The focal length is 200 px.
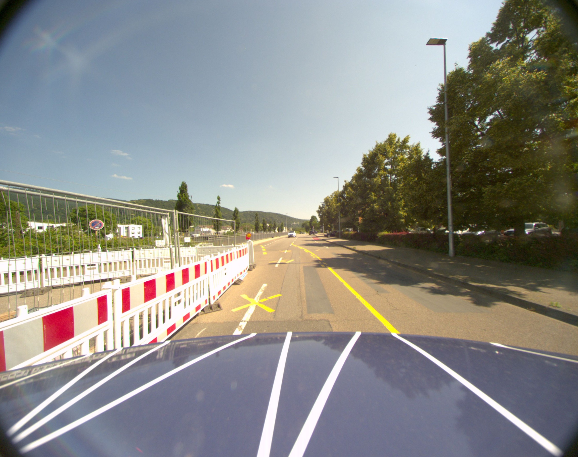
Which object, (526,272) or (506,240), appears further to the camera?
(506,240)

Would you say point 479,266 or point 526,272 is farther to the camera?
point 479,266

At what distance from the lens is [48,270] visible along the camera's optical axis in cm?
623

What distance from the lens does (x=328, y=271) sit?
8.36 metres

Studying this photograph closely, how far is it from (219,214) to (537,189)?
24.4 m

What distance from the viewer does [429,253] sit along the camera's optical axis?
1126 cm

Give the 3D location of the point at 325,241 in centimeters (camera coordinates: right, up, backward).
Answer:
(502, -159, -2918)

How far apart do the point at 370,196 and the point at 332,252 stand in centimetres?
792

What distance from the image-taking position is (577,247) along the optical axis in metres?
5.46

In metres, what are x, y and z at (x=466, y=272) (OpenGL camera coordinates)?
(6.21, -1.47, -7.15)

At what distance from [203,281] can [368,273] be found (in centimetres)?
614

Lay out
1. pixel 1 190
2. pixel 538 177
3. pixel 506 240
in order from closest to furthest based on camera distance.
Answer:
pixel 538 177 → pixel 506 240 → pixel 1 190

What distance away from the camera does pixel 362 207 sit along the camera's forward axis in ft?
70.1

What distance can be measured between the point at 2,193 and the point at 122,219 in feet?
325

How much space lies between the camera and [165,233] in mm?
3932

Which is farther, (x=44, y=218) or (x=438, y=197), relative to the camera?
(x=438, y=197)

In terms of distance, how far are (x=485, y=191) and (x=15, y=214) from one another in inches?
454

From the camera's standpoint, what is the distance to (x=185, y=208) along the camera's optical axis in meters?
17.4

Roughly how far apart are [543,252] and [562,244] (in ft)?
1.60

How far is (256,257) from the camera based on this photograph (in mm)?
13597

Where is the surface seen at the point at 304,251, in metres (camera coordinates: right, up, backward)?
(1.13, -1.66, -16.09)

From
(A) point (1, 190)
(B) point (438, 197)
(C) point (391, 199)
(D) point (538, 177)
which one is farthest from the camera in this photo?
(A) point (1, 190)

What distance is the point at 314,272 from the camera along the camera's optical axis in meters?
8.25
